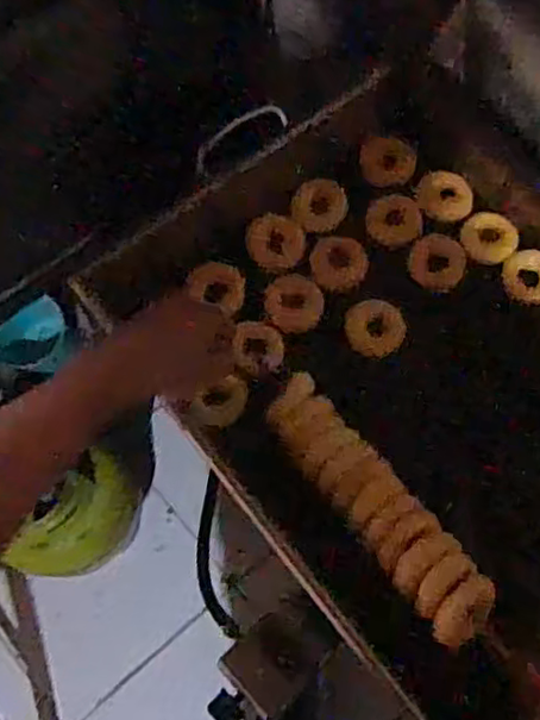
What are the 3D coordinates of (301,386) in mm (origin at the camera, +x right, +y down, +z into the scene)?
(38, 29, 824)

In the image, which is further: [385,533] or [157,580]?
[157,580]

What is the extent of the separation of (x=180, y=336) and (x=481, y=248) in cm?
38.8

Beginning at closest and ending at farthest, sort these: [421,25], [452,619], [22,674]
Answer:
[452,619] → [421,25] → [22,674]

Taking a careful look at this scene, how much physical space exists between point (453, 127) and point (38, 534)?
0.924 metres

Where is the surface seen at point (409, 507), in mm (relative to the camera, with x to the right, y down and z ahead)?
(140, 145, 731)

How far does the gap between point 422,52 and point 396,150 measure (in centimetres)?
11.8

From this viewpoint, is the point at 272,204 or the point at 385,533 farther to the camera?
the point at 272,204

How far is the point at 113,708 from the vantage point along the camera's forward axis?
61.01 inches

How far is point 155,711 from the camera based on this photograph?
60.50 inches

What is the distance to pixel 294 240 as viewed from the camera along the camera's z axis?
0.947 meters

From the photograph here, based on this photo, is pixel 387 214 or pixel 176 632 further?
pixel 176 632

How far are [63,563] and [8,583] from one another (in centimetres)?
29.0

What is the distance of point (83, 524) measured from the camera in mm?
1380

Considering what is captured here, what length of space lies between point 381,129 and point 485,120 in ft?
0.426

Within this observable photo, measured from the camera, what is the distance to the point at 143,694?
5.096 ft

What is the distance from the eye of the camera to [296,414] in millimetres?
814

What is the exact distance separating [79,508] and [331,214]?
716 millimetres

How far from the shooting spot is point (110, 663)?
1579mm

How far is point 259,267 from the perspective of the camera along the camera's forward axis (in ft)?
3.094

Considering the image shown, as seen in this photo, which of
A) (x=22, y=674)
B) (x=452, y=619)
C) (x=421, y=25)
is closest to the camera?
(x=452, y=619)

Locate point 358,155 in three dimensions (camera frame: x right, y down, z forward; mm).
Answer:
(115, -256, 940)

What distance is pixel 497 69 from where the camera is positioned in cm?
88.1
